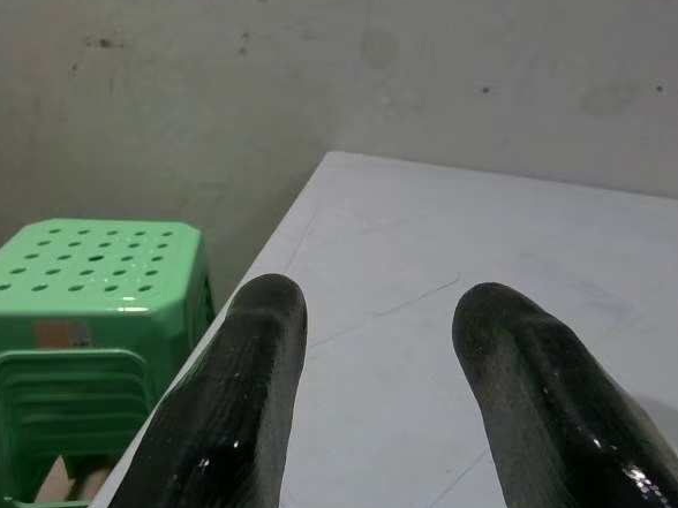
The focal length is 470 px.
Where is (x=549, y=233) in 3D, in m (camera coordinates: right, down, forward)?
(0.237, -0.023, 0.517)

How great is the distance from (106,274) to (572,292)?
529 mm

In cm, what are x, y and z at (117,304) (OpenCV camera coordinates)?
(-25.6, 5.9, 53.7)

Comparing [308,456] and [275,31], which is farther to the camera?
[275,31]

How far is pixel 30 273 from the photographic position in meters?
0.574

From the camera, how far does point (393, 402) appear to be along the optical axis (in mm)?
241

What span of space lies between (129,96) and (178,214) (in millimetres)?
216

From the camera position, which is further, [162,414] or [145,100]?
[145,100]

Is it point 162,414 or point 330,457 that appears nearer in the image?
point 162,414

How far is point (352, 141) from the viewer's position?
0.823 meters

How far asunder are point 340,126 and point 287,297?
764mm

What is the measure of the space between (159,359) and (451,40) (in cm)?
67.9

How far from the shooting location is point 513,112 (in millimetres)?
825

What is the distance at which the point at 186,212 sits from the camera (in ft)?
2.809

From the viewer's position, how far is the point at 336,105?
809mm

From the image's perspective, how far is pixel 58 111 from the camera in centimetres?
81.2

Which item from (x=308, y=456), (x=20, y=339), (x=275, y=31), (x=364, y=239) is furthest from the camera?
(x=275, y=31)

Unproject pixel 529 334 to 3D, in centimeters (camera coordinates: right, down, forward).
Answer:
(3.1, 1.3, 7.4)

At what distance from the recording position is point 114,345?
0.545 meters

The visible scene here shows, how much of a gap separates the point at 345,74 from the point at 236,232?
0.340 meters

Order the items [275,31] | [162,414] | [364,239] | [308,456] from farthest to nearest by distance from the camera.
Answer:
[275,31]
[364,239]
[308,456]
[162,414]

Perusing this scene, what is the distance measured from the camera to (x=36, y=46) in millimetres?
791

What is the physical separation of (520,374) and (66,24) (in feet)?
3.111
